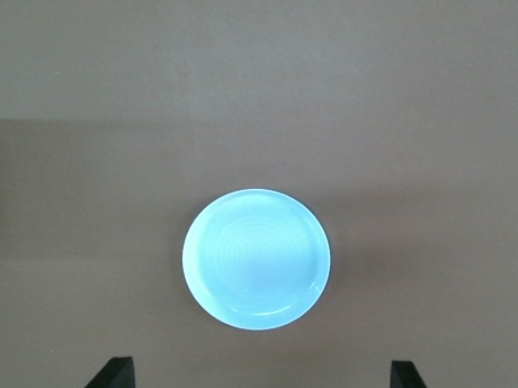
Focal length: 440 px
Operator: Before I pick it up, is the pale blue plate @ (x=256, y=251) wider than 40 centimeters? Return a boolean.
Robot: False
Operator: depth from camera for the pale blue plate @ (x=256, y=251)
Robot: About 555 millimeters
